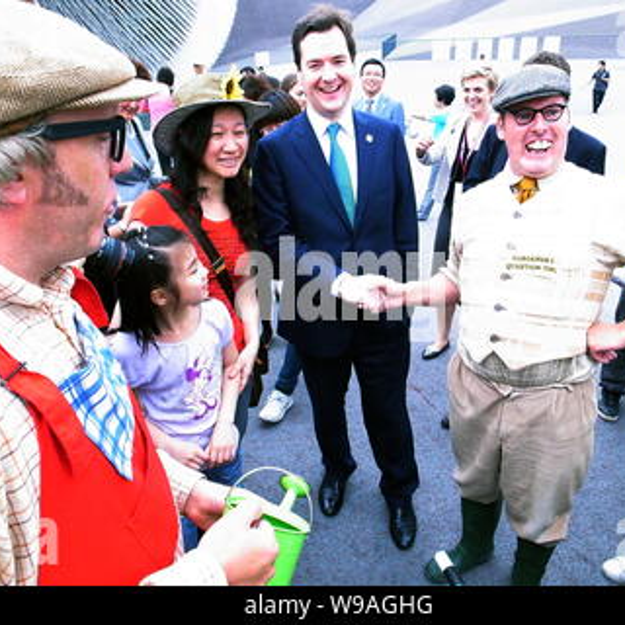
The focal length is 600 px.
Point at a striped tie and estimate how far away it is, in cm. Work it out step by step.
Pixel: (340, 172)
Edge pixels: (331, 125), (352, 221)
Span in pixels = √((352 - 331)² + (221 - 125)²) = 98 px
Actual span ≈ 35.9 cm
Depth = focal length · actual span / span in pixels = 600 · 35.9 / 98 = 219.8 cm
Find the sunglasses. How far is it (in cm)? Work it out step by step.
Pixel: (90, 129)
Edge pixels: (43, 127), (125, 135)
Span in pixels = √((125 - 43)² + (135 - 127)²) = 82 px
Actual span ≈ 14.9 cm
Depth = focal length · actual span / span in pixels = 600 · 14.9 / 82 = 109.0 cm
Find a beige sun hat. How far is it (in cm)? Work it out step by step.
Pixel: (202, 100)
Edge pixels: (155, 127), (241, 90)
Span in pixels = √((241 - 155)² + (127 - 90)²) = 94 px
Actual span ≈ 33.4 cm
Depth = focal length · actual span / span in pixels = 600 · 33.4 / 94 = 213.2 cm
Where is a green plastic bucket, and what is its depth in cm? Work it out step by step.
Pixel: (282, 522)
Edge pixels: (270, 467), (290, 584)
Span in pixels = √((290 - 270)² + (584 - 467)²) = 119 px
Actual span ≈ 25.8 cm
Depth = focal length · actual span / span in pixels = 600 · 25.8 / 119 = 130.1 cm
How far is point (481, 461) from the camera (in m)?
2.06
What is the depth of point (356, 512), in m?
2.71
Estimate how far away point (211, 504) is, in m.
1.43
